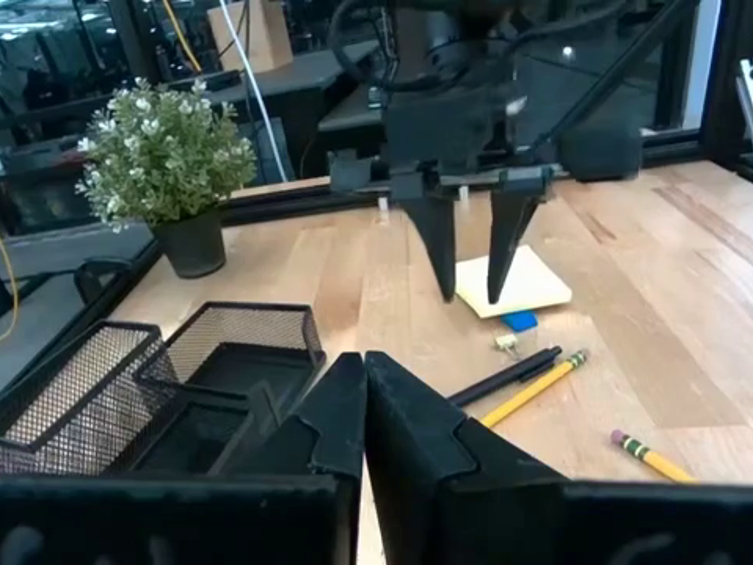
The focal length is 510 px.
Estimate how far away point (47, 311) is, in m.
2.561
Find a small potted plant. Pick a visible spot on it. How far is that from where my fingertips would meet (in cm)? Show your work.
Where the fingertips would meet: at (363, 376), depth ≈ 11.0 cm
Small potted plant: at (167, 151), depth ≈ 50.0 cm
Forward = object depth − fingertip depth = 50.0 − 11.0 = 39.0 cm
Right of the fingertips ≈ -15.8 cm
Down from the fingertips ≈ -15.4 cm
Total distance = √(forward² + right² + down²) = √(39.0² + (-15.8)² + (-15.4)²) = 44.8 cm
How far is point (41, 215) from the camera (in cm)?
343.7
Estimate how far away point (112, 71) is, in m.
3.102
